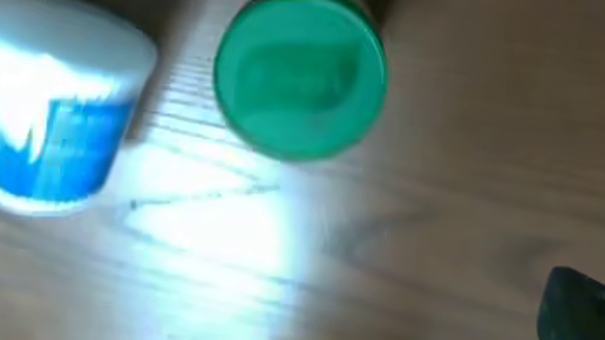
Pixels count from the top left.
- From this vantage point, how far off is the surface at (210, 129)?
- around 0.309 metres
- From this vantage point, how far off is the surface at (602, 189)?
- around 0.313 metres
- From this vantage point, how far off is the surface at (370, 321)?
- around 0.360 metres
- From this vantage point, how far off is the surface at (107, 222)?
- around 0.340 metres
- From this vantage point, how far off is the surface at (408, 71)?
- around 0.289 metres
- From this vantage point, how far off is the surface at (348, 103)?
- around 0.210 metres
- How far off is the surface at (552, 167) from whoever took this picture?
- around 0.308 metres
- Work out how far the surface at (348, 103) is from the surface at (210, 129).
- around 0.120 metres
